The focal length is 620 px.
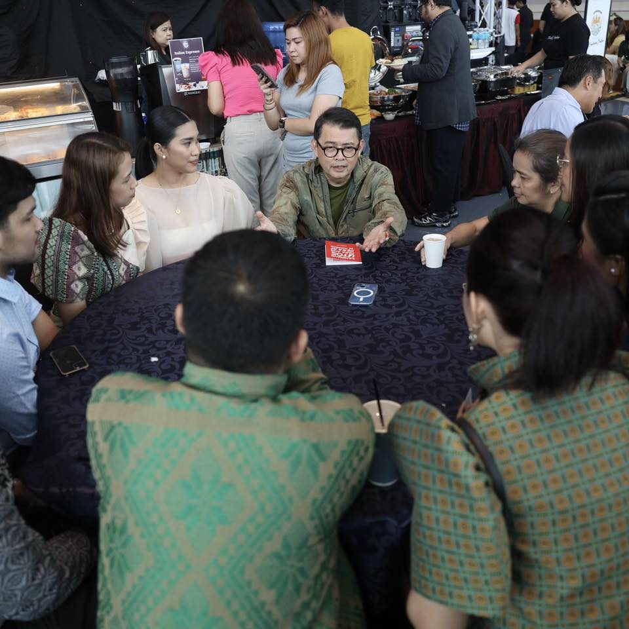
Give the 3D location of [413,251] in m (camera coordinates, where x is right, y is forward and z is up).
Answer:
(0.36, 2.26, 0.23)

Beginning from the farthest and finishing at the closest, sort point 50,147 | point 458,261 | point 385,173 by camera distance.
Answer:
point 50,147 → point 385,173 → point 458,261

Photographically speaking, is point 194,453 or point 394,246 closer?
point 194,453

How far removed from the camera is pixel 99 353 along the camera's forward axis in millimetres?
1684

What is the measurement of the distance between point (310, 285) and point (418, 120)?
9.42 ft

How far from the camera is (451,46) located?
3998mm

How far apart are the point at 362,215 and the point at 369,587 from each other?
5.67 ft

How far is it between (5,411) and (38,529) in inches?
13.2

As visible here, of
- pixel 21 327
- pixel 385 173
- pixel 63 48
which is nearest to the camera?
pixel 21 327

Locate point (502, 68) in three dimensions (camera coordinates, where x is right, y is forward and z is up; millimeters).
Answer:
(1583, 5219, 2075)

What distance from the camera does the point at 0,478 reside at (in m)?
1.18

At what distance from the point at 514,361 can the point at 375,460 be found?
319mm

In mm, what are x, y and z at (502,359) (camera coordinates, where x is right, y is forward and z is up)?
(318, 1049, -76)

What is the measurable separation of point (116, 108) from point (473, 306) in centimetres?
413

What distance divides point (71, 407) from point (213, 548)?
0.73m

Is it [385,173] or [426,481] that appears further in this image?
[385,173]

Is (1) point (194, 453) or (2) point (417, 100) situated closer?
(1) point (194, 453)

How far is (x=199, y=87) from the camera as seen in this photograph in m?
4.20

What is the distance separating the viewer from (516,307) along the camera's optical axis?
1.02 metres

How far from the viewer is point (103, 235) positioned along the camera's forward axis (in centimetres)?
217

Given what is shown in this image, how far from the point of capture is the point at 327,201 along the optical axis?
263 centimetres

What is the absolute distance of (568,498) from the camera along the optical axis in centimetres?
93

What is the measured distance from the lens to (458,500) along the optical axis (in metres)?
0.91
